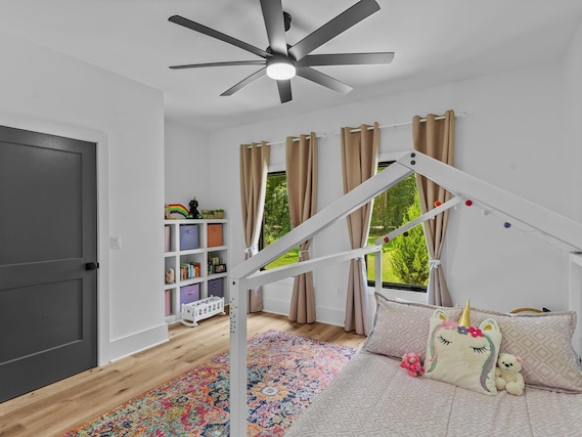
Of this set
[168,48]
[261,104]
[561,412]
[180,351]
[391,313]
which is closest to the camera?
[561,412]

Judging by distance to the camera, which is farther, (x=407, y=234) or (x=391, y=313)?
(x=407, y=234)

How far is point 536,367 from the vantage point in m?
1.56

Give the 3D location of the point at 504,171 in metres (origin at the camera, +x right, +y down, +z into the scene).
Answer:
(1.95, -0.43, 2.95)

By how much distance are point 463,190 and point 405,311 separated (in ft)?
4.25

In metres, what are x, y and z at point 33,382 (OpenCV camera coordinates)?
(-1.95, 1.24, 2.54)

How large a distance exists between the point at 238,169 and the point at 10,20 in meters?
2.75

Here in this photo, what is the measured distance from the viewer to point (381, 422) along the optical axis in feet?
4.33

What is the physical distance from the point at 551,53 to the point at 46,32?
152 inches

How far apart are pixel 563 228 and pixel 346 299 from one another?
125 inches

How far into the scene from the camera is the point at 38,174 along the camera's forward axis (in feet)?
8.45

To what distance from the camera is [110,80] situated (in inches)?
119

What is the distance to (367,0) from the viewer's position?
1.52 m

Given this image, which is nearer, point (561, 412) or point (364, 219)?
point (561, 412)

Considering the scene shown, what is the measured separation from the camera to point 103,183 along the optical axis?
2.97m

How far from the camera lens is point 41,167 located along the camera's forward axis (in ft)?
8.50

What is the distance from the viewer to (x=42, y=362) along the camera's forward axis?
2.60m

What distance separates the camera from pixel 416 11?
2076 millimetres

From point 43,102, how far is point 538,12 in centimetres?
359

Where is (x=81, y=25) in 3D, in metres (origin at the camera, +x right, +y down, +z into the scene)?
(-1.43, -1.32, 2.29)

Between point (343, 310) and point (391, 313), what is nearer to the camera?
point (391, 313)

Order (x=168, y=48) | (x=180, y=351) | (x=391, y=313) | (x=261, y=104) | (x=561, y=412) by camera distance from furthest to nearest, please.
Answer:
(x=261, y=104), (x=180, y=351), (x=168, y=48), (x=391, y=313), (x=561, y=412)

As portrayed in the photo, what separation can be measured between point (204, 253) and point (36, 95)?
2430mm
